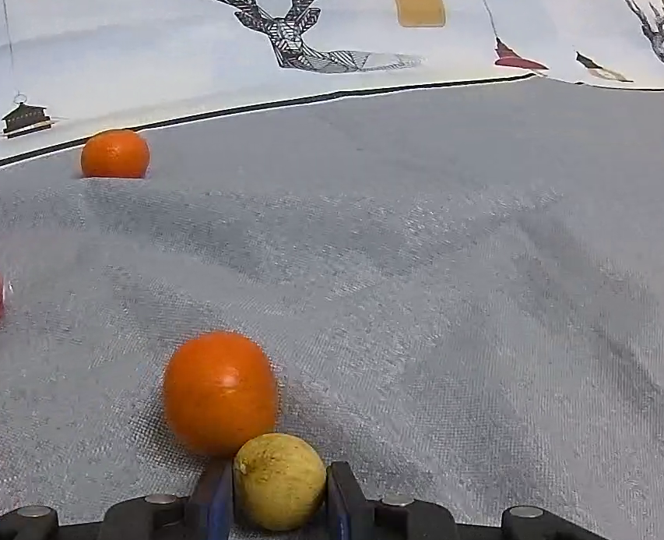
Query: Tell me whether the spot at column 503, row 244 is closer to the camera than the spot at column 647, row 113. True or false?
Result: true
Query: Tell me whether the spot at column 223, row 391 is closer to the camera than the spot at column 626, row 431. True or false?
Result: true
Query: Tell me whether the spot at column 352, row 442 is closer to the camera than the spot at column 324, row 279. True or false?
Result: true
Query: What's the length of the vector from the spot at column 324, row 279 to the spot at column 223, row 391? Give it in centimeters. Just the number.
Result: 8.7
